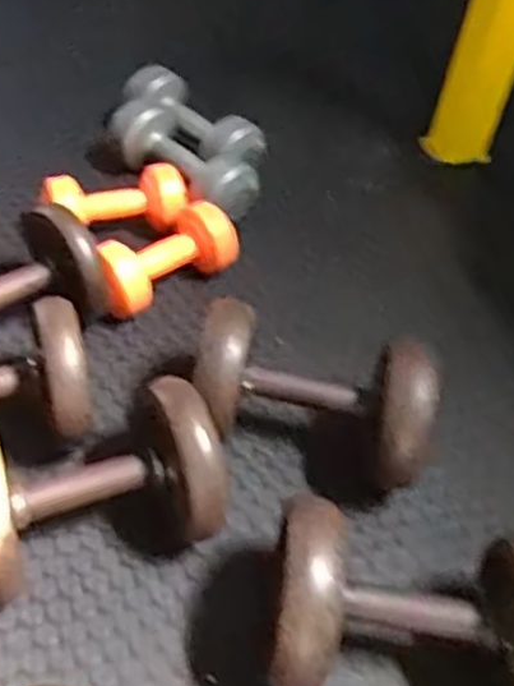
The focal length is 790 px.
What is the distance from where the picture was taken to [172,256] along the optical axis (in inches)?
36.25

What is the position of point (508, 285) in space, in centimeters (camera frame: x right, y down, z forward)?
(31.9, -7.9, 103.6)

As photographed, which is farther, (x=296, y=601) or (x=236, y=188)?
(x=236, y=188)

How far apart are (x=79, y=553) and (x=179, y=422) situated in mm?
160

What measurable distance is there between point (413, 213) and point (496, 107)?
189 millimetres

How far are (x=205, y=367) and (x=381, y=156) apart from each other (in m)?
0.547

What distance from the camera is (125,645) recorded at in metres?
0.696

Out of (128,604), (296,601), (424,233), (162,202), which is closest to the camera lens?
(296,601)

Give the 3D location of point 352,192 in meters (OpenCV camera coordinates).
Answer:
(0.137, -0.222, 1.141)

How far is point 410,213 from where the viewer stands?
111.2 centimetres

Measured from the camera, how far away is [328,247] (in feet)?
3.636

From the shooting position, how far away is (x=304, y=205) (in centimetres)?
113.1

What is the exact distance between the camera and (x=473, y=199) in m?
1.090

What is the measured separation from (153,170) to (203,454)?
42.1cm

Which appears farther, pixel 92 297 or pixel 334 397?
pixel 92 297

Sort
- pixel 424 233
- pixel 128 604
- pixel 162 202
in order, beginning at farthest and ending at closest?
pixel 424 233 → pixel 162 202 → pixel 128 604

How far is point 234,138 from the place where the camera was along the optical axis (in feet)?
3.299

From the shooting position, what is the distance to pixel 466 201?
1.094 meters

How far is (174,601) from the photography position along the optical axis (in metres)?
0.728

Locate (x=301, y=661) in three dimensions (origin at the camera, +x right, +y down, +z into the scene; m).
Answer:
(0.029, 0.218, 0.597)

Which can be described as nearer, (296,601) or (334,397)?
(296,601)

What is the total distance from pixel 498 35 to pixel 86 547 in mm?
822

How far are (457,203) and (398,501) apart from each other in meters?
0.467
